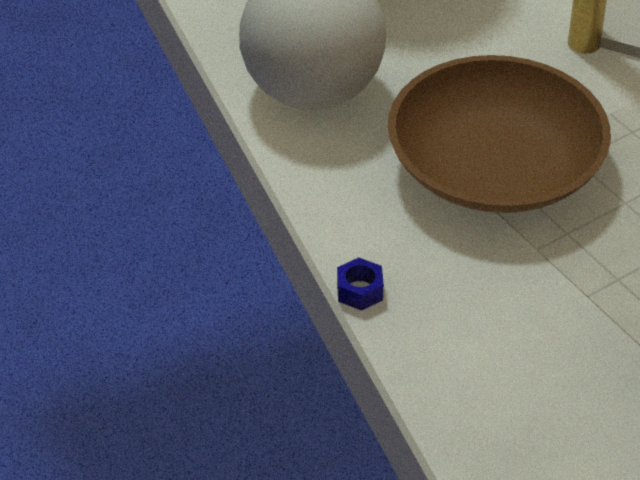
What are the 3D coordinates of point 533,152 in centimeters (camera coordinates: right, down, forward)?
(8.1, -3.3, 74.5)

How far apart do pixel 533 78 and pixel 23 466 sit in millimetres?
791

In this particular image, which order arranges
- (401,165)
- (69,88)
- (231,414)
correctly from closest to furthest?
(401,165)
(231,414)
(69,88)

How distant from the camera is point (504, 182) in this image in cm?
73.4

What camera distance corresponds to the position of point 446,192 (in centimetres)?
70.7

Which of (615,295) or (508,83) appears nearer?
(615,295)

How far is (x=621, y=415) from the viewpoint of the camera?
66.1 cm

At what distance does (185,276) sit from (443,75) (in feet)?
2.79

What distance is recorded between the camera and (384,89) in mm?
777

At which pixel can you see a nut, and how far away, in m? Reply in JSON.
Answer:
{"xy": [362, 274], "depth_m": 0.701}

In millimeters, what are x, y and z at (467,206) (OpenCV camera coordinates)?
(53, -12, 710)

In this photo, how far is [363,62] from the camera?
0.74 metres

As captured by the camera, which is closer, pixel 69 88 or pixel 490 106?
pixel 490 106

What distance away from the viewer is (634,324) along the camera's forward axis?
2.262 feet

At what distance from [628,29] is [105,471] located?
0.76 m

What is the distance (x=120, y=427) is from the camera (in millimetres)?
1478

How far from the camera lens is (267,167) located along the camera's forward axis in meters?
0.74

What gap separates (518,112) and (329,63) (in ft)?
0.26
